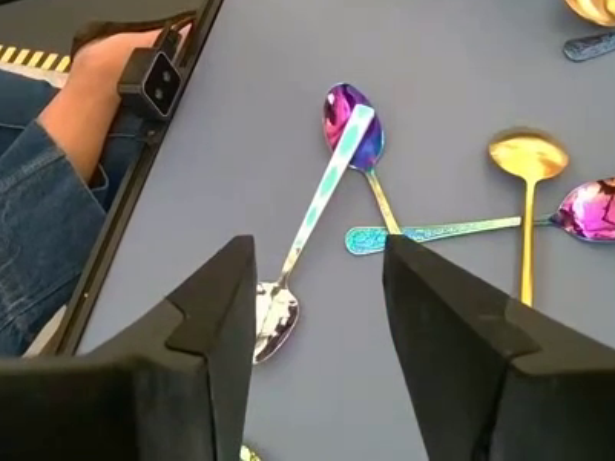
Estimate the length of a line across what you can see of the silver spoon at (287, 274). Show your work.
Physical size: about 16.0 cm
Opposite edges: (255, 362), (336, 147)
Size in the image = sqrt((336 - 255)^2 + (362 - 147)^2) = 230 px
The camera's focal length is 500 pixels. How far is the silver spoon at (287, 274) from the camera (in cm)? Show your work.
Distance = focal length * physical size / size in the image = 500 * 16.0 / 230 = 34.8 cm
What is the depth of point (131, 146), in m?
0.43
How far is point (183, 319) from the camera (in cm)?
6.8
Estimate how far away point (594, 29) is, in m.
0.39
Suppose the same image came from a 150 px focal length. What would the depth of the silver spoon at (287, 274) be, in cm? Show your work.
Distance = focal length * physical size / size in the image = 150 * 16.0 / 230 = 10.4 cm
